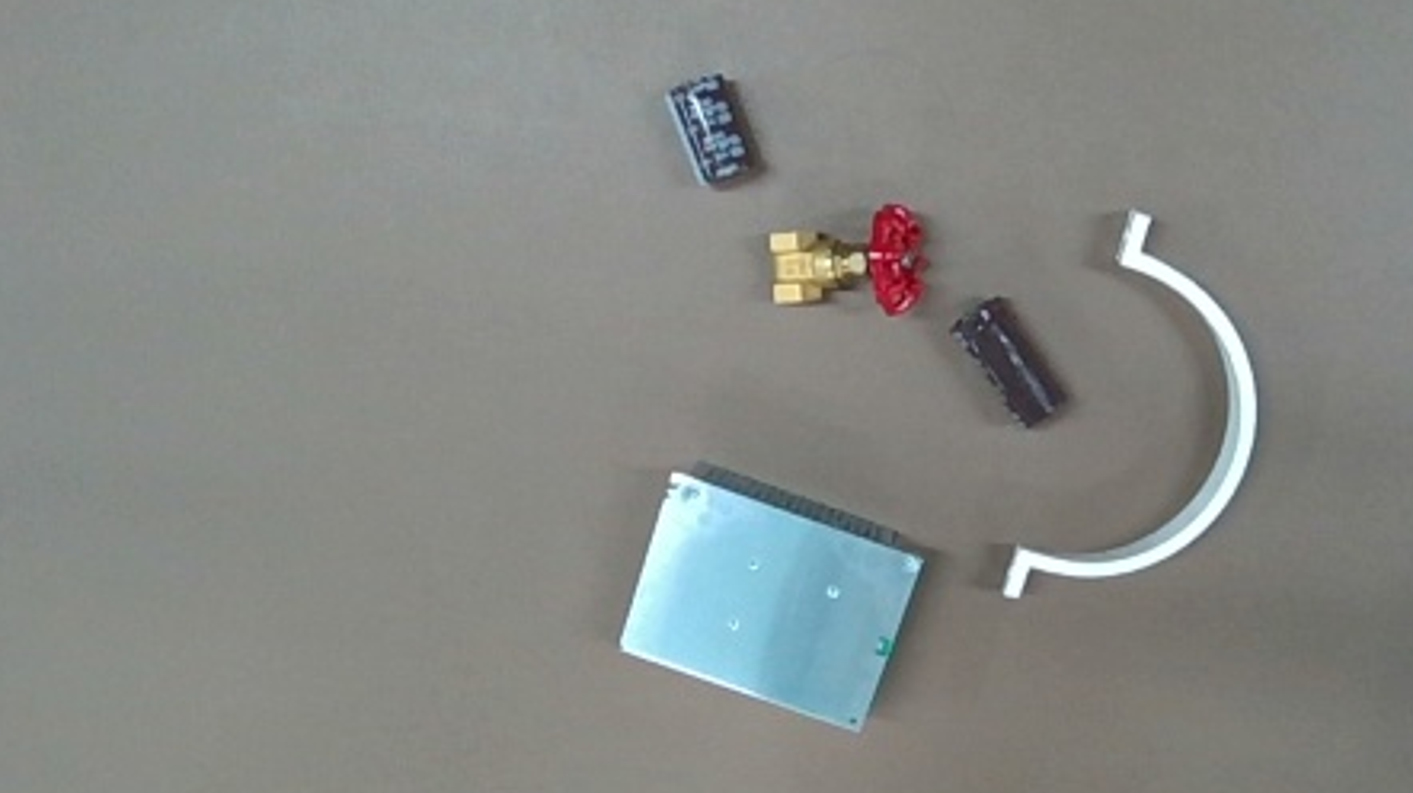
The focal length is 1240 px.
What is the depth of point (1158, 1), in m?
0.583
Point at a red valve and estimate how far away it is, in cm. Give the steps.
Location: (896, 260)
Endpoints: (895, 206), (895, 314)
Apparent span = 314 - 206 = 108 px
Physical span ~ 5.0 cm
Depth = focal length * physical span / apparent span = 1240 * 5.0 / 108 = 57.4 cm
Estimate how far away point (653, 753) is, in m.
0.680
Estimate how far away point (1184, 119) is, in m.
0.593
